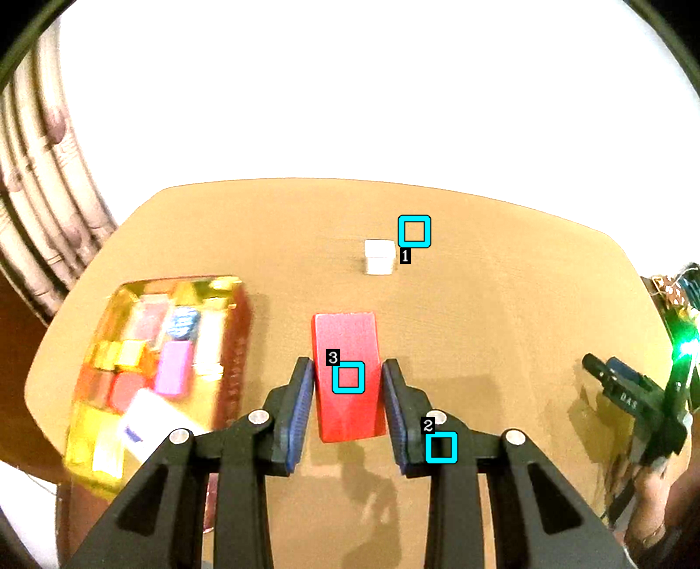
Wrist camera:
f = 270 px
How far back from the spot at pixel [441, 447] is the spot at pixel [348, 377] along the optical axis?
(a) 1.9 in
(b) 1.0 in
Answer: (a) 1.9 in
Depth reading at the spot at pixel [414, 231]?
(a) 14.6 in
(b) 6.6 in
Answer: (a) 14.6 in
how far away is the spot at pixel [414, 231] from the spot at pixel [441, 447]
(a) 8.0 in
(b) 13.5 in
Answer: (b) 13.5 in
